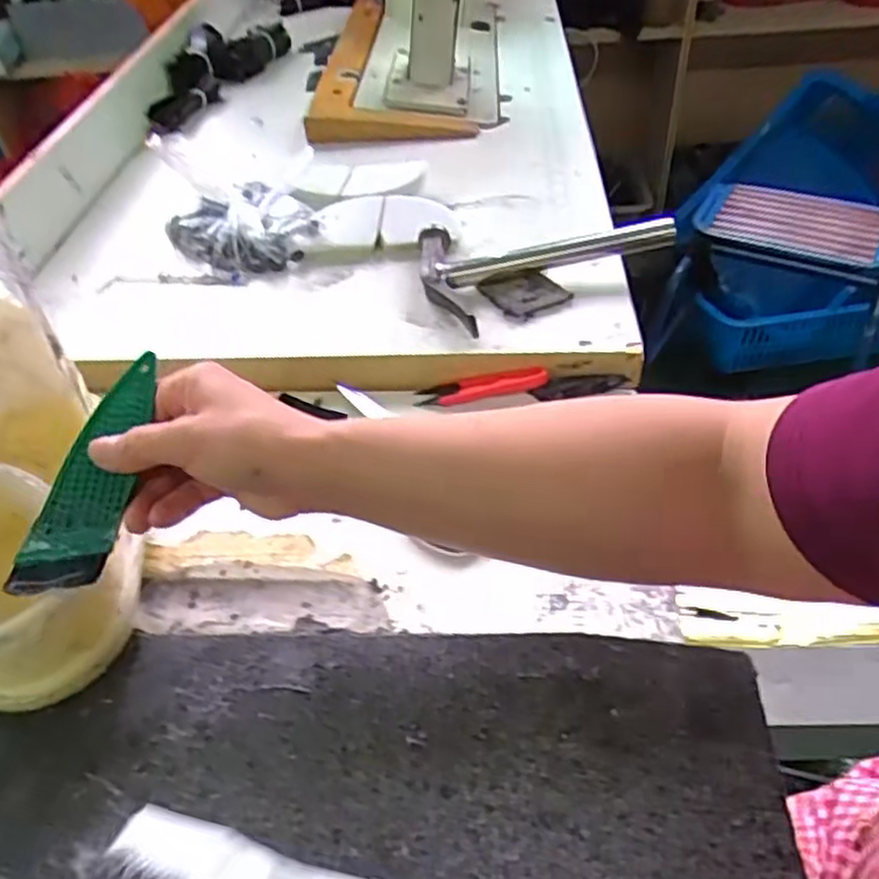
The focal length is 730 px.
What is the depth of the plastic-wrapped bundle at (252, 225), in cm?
69.2
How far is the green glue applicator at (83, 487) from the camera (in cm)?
38.7
